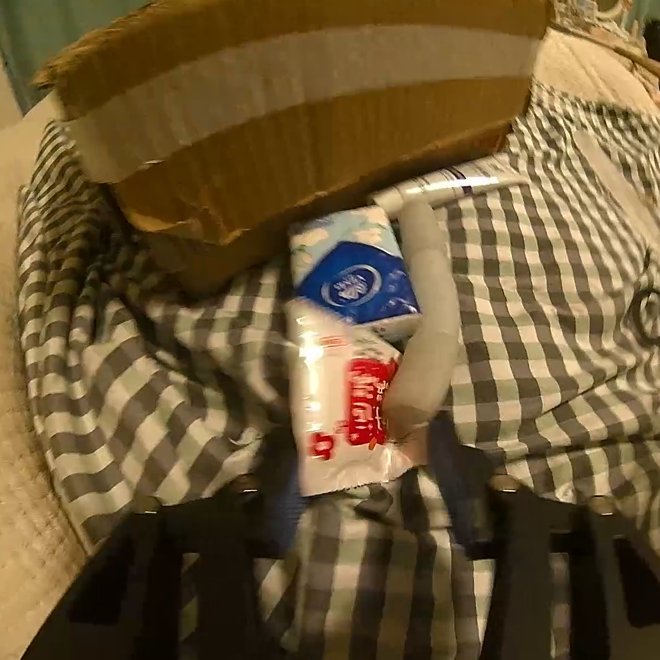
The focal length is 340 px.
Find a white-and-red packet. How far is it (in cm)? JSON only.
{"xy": [344, 367], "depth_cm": 12.0}
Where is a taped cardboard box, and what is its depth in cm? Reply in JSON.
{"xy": [242, 107], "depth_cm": 9.3}
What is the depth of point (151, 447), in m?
0.10
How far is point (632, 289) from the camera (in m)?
0.17
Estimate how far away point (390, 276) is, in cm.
15.0
